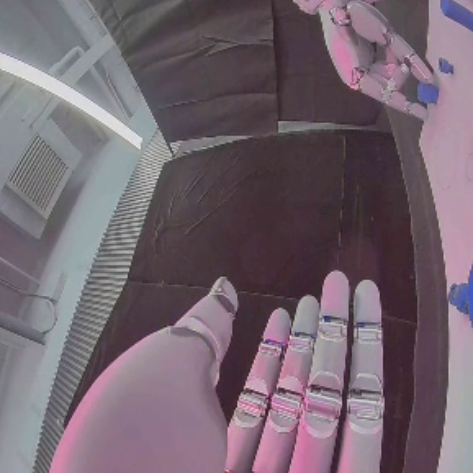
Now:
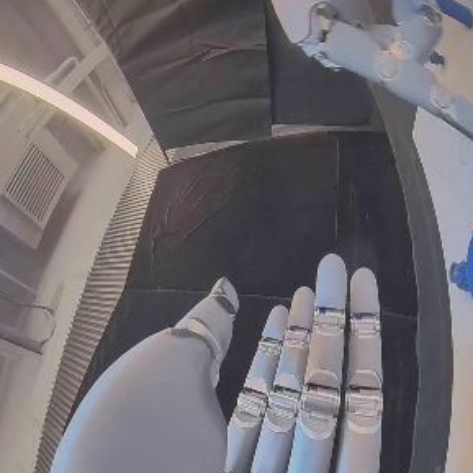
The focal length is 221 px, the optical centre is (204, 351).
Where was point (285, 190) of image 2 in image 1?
[289, 188]
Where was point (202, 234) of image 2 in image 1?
[204, 230]
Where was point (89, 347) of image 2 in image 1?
[91, 339]
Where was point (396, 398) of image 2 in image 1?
[395, 404]
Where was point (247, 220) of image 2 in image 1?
[251, 217]
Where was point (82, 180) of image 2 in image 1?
[86, 171]
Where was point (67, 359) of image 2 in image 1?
[69, 350]
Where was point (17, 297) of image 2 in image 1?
[20, 286]
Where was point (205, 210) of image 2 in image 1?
[208, 205]
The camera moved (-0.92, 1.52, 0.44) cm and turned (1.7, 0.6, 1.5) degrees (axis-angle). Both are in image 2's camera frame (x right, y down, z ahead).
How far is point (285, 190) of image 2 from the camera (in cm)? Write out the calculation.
Same point in image 1: (289, 188)
Lens distortion: too large to triangulate
Depth by eye: about 81.9 cm
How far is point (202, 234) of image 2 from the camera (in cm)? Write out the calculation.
Same point in image 1: (204, 230)
Lens distortion: too large to triangulate
Depth by eye: about 97.2 cm
